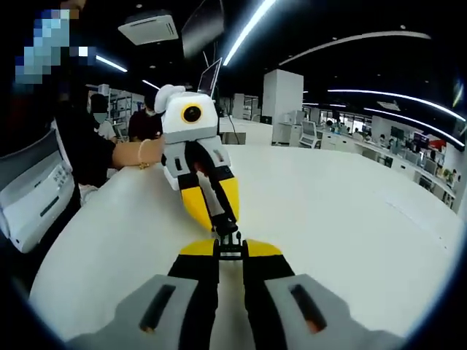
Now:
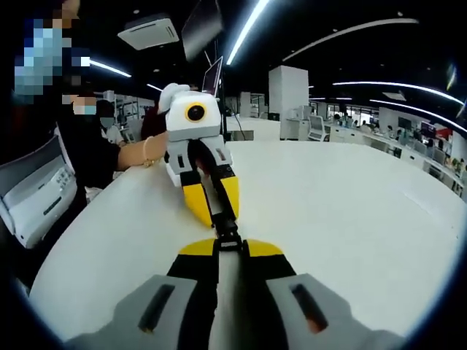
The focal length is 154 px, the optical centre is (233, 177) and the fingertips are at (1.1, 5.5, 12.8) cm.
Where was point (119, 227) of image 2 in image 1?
[117, 230]
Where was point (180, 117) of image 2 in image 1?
[176, 119]
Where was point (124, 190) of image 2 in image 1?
[120, 190]
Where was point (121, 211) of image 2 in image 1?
[118, 213]
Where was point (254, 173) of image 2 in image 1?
[251, 176]
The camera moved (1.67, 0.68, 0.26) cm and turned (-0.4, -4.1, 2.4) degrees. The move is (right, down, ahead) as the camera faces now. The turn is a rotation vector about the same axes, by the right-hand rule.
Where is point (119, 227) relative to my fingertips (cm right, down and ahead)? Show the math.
In image 1: (117, 230)
Lens distortion: significant, but it mostly cancels in the depth
Corrected for the turn = (117, 230) rotated by (0.4, 4.1, -2.4) degrees = (136, 231)
Parallax in x = 136 - 119 = 17 px
Pixels from centre = 136 - 233 = -97 px
Depth = (focal length * move right - pixels from centre * move ahead) / parallax = (154 * 1.67 - (-97) * 0.26) / 17 = (257.18 - (-25.22)) / 17 = 282.4 / 17 = 16.6 cm
Right of the camera ~ -16.2 cm
Down from the camera ~ 7.1 cm
From the fingertips = (right, down, depth) - fingertips = (-16.2, 7.1, 16.6) - (1.1, 5.5, 12.8) = (-17.3, 1.6, 3.8) cm
Between the fingers? no
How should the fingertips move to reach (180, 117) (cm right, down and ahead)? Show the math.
In image 1: (176, 119)
Lens distortion: too large to triangulate
Depth by eye ~ 17.6 cm
Right of the camera ~ -6.6 cm
Down from the camera ~ -7.5 cm
From the fingertips = (right, down, depth) - fingertips = (-6.6, -7.5, 17.6) - (1.1, 5.5, 12.8) = (-7.7, -13.0, 4.8) cm
Between the fingers? no
